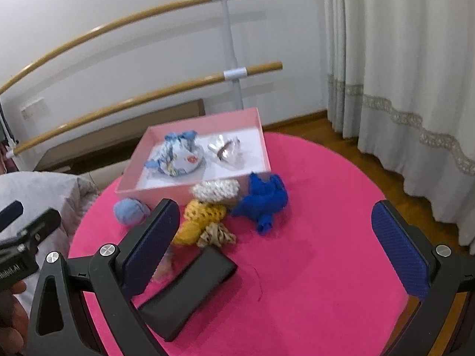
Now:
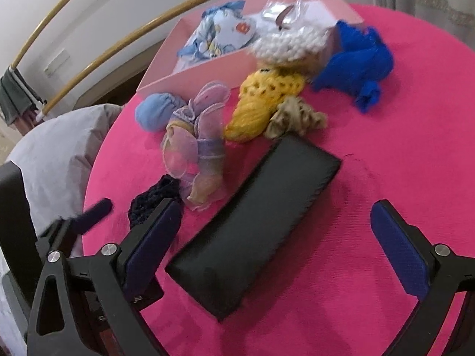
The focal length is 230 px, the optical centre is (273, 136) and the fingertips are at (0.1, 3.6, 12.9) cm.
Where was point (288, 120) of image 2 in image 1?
[210, 238]
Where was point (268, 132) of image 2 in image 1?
[199, 243]
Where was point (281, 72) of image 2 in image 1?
[210, 205]
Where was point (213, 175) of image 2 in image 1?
[166, 263]
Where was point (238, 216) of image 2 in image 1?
[178, 288]
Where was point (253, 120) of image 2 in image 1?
[189, 236]
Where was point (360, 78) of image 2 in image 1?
[259, 213]
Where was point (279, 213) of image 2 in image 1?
[199, 290]
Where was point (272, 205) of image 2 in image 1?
[196, 285]
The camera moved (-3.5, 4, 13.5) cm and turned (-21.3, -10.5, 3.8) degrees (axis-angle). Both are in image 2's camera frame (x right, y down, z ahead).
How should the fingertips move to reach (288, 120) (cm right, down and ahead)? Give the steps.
Same point in image 1: (210, 238)
Lens distortion: too large to triangulate
Depth by eye ≈ 18.4 cm
Right of the camera = (x − centre x) × depth / focal length = (288 − 273) × 18.4 / 230 = 1.2 cm
Down from the camera = (y − centre y) × depth / focal length = (120 − 136) × 18.4 / 230 = -1.3 cm
From the fingertips = (right, down, depth) − fingertips = (1.2, -1.3, 18.4) − (0.1, 3.6, 12.9) = (1.1, -4.9, 5.5) cm
Between the fingers? no
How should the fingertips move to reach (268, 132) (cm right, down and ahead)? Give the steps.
Same point in image 1: (199, 243)
Lens distortion: too large to triangulate
Depth by eye ≈ 18.9 cm
Right of the camera = (x − centre x) × depth / focal length = (268 − 273) × 18.9 / 230 = -0.4 cm
Down from the camera = (y − centre y) × depth / focal length = (132 − 136) × 18.9 / 230 = -0.3 cm
From the fingertips = (right, down, depth) − fingertips = (-0.4, -0.3, 18.9) − (0.1, 3.6, 12.9) = (-0.5, -3.9, 6.0) cm
Between the fingers? no
